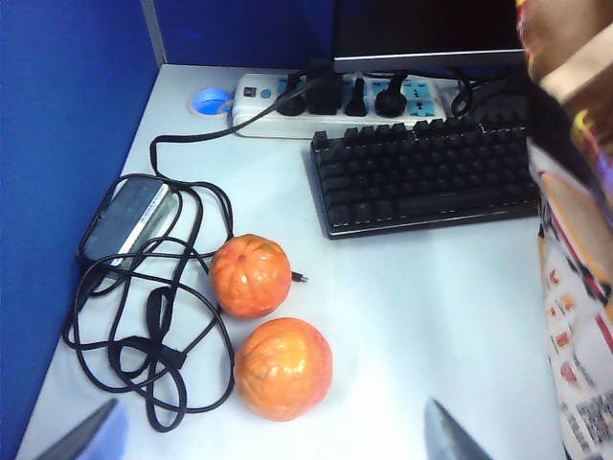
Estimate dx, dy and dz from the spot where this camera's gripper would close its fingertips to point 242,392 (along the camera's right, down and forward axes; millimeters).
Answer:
(-45, 83, 232)

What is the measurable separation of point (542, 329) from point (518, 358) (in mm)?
43

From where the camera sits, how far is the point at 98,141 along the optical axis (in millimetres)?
464

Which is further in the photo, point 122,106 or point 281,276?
point 122,106

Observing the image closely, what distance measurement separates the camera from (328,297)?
433 millimetres

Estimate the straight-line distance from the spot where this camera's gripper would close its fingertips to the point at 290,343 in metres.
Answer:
0.234

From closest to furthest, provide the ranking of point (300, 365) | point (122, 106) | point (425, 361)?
point (300, 365) → point (425, 361) → point (122, 106)

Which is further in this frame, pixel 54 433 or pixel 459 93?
pixel 459 93

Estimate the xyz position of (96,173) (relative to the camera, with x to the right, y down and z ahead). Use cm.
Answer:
(-23.0, -6.0, 46.0)

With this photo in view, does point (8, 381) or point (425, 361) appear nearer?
point (8, 381)

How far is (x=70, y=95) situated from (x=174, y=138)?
0.507 feet

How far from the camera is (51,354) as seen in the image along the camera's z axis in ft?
1.254

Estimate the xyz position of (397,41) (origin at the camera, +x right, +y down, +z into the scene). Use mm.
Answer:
(82, -186, 428)

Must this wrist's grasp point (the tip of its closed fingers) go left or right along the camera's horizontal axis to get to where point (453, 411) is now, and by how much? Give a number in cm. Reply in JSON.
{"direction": "right", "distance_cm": 12.7}

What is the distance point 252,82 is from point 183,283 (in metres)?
0.299

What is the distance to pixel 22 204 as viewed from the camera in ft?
1.112

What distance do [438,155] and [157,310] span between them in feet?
1.128

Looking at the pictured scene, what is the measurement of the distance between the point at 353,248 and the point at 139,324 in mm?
226

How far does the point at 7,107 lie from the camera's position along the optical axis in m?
0.318

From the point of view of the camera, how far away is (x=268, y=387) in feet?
1.030

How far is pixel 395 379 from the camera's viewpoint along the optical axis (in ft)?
1.264

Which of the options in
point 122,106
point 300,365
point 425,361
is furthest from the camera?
point 122,106

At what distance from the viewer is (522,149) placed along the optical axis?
51.0cm

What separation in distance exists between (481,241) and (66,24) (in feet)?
1.520

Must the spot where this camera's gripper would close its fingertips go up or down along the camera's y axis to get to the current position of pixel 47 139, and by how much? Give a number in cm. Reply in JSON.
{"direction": "up", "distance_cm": 11.6}

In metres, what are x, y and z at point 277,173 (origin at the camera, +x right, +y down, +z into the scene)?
(-0.046, -0.071, 0.535)

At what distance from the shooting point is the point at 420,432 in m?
0.359
